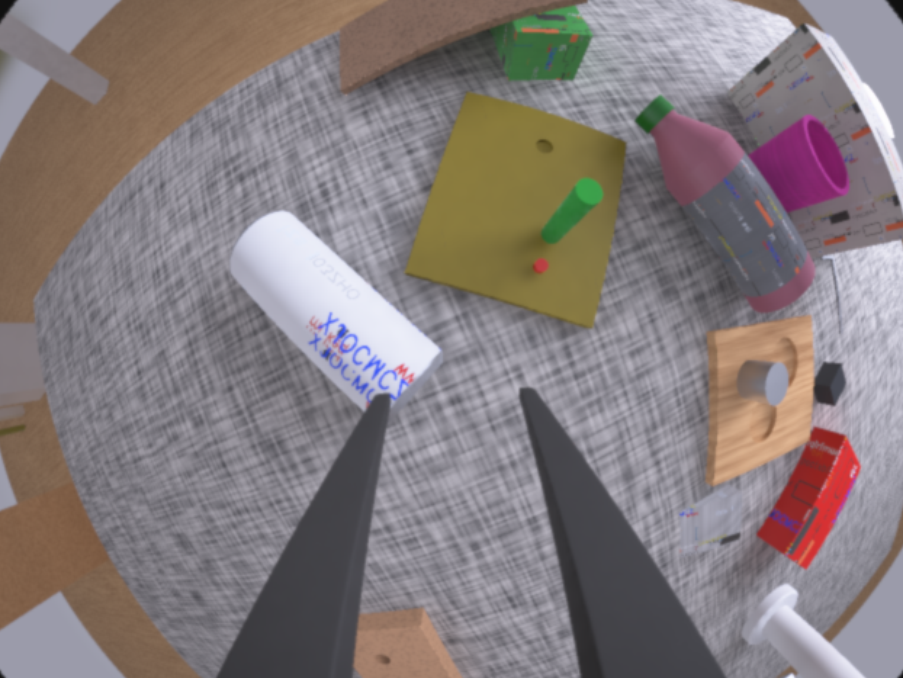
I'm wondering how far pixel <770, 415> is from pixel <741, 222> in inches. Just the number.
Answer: 6.8
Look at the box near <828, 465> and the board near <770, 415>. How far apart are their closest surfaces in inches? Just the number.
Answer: 0.5
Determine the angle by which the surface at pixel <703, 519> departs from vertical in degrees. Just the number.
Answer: 69
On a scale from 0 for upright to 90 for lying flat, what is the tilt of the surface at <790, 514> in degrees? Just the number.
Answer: 0
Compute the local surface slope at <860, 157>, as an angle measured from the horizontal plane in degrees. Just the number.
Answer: 90
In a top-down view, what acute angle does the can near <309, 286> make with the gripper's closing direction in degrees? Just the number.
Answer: 44
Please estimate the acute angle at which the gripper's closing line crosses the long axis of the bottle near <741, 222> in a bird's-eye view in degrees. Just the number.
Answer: 49
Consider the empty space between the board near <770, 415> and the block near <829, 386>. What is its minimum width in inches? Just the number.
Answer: 0.5
